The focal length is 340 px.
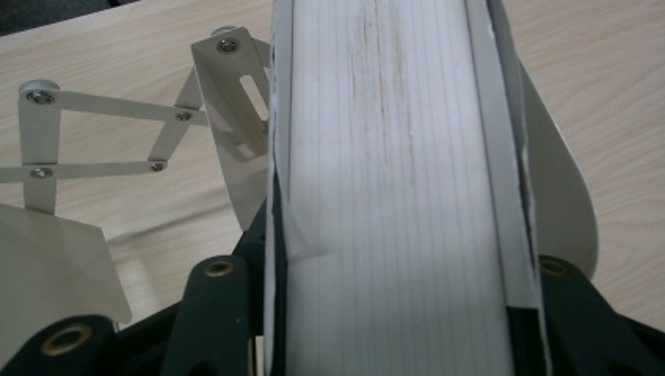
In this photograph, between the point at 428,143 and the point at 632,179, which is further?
the point at 632,179

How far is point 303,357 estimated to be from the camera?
0.07 meters

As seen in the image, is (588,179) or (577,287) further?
(588,179)

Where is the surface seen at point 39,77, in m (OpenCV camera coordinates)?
(-0.269, -0.102, 0.311)

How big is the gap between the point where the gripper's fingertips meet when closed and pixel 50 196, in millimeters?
195

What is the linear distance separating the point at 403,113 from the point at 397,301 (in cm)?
3.9

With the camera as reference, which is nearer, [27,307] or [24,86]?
[24,86]

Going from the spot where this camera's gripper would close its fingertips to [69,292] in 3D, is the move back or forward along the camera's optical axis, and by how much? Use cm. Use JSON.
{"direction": "forward", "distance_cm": 7.8}

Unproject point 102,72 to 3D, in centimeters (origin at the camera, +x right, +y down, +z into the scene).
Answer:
(-21.2, -10.7, 31.1)

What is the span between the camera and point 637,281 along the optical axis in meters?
0.25

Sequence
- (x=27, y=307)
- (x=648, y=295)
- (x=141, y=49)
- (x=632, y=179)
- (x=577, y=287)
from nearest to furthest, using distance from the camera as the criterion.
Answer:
(x=577, y=287), (x=27, y=307), (x=648, y=295), (x=632, y=179), (x=141, y=49)

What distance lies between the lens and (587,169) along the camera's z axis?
277 mm

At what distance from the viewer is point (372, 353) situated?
64 millimetres

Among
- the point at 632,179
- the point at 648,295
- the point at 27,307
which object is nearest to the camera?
the point at 27,307

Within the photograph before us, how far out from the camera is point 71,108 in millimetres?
151

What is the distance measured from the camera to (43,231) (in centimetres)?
19.8

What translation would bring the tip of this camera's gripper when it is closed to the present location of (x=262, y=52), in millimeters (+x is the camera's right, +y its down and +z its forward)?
(-43, -71, 46)

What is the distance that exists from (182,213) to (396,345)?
0.819 feet

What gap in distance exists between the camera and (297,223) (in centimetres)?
7.0

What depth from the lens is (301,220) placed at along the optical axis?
0.230 ft

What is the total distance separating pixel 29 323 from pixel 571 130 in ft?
1.26

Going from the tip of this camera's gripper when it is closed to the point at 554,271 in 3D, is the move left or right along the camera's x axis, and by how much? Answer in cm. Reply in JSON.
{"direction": "right", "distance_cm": 3.8}

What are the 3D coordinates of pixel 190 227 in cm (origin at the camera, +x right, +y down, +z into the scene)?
(-11.4, 3.2, 27.2)

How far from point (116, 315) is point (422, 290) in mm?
229

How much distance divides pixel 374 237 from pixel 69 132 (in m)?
0.34

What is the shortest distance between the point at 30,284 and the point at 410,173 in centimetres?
20.3

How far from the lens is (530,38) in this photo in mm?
312
